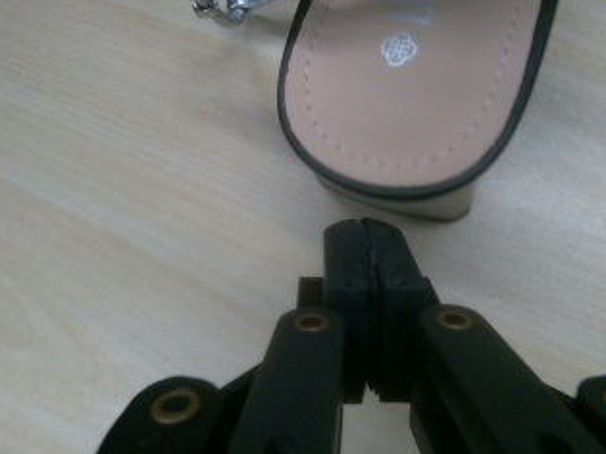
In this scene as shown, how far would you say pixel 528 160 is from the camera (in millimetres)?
127

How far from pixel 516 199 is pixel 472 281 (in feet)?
0.096

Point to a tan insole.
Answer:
[414,89]

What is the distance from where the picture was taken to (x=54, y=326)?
0.161 metres

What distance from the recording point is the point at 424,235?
0.435ft

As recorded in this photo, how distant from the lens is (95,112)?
16.3cm

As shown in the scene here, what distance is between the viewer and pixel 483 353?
6.2cm

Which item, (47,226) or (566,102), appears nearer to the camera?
(566,102)

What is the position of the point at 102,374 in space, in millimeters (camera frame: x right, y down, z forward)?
(-73, 54, 155)

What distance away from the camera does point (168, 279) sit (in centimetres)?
15.2

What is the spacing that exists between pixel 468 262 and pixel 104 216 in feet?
0.427

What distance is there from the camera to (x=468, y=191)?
126 mm

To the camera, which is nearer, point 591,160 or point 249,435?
point 249,435

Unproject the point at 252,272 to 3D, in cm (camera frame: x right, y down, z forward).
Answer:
(-1.7, 1.6, 14.5)

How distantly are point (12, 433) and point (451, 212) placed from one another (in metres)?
0.179

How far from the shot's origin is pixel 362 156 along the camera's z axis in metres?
0.114

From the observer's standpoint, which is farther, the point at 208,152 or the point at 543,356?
the point at 208,152

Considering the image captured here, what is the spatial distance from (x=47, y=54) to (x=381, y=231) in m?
0.158
